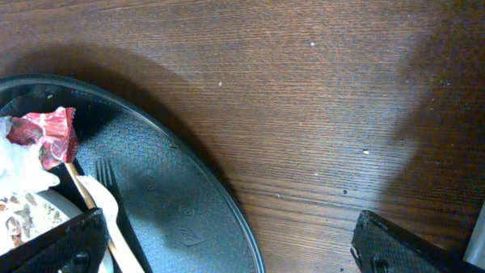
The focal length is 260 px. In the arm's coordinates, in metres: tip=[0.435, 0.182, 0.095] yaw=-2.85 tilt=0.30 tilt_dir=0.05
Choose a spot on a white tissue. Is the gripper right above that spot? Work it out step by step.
White tissue: at (7, 161)
Where the gripper would land: (272, 127)
Gap right in the picture ~ -0.238 m
Gap up in the picture ~ -0.048 m
Picture right, in the arm's axes = (cos(yaw), sin(yaw)) = (cos(-2.85), sin(-2.85)) = (-0.958, -0.287)
Picture up, in the arm's axes = (-sin(yaw), cos(yaw)) = (0.287, -0.958)
Move = gap right * picture right + gap up * picture up = -0.238 * (-0.958, -0.287) + (-0.048) * (0.287, -0.958) = (0.214, 0.114) m
Target = tip + move = (0.435, 0.182) + (0.214, 0.114) = (0.649, 0.296) m
Distance to move = sqrt(0.214**2 + 0.114**2) = 0.242 m
Lined up (within 0.02 m)? 0.242 >= 0.02, so no
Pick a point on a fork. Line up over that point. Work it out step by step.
Fork: at (104, 199)
Where the gripper would land: (272, 127)
Gap right in the picture ~ -0.157 m
Gap up in the picture ~ -0.090 m
Picture right, in the arm's axes = (cos(yaw), sin(yaw)) = (cos(-2.85), sin(-2.85)) = (-0.958, -0.287)
Picture up, in the arm's axes = (-sin(yaw), cos(yaw)) = (0.287, -0.958)
Move = gap right * picture right + gap up * picture up = -0.157 * (-0.958, -0.287) + (-0.090) * (0.287, -0.958) = (0.125, 0.131) m
Target = tip + move = (0.435, 0.182) + (0.125, 0.131) = (0.560, 0.313) m
Distance to move = sqrt(0.125**2 + 0.131**2) = 0.181 m
Lined up before moving (within 0.02 m)? 0.181 >= 0.02, so no
